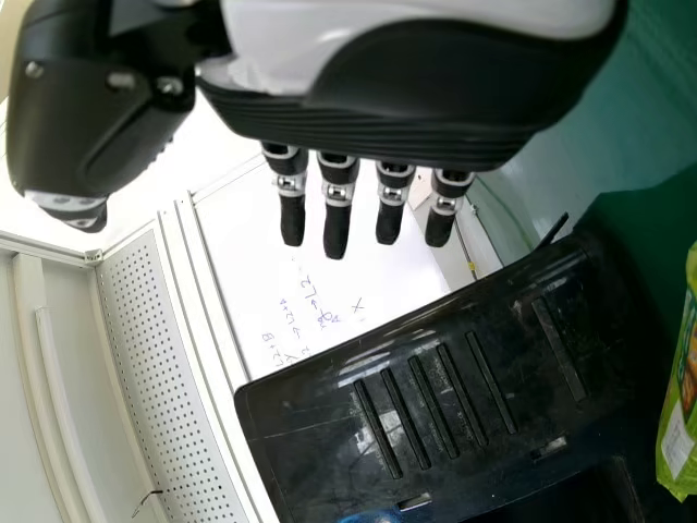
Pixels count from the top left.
Of the spot at (97, 459) and the spot at (526, 271), the more distant from the viewpoint is the spot at (97, 459).
The spot at (137, 230) sits 96.8 cm from the camera.
Between the spot at (490, 453) and the spot at (146, 446), the one that comes first in depth is the spot at (490, 453).
From the look of it, the spot at (535, 355) is 21.5 cm from the camera.
